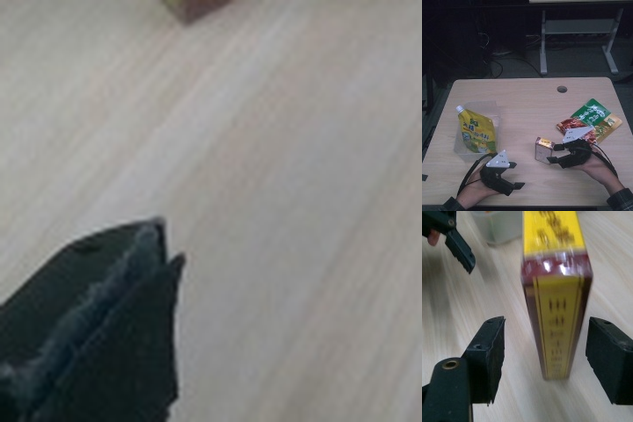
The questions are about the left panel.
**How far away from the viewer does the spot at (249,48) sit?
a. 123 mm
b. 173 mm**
b.

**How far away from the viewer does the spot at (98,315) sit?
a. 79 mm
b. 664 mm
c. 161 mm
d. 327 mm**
a.

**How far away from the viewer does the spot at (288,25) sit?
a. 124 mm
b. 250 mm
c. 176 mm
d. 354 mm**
c.

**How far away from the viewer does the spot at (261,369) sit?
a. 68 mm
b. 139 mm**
b.

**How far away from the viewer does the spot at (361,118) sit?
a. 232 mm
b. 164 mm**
b.

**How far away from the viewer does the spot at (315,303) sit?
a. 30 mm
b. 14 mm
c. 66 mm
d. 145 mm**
d.

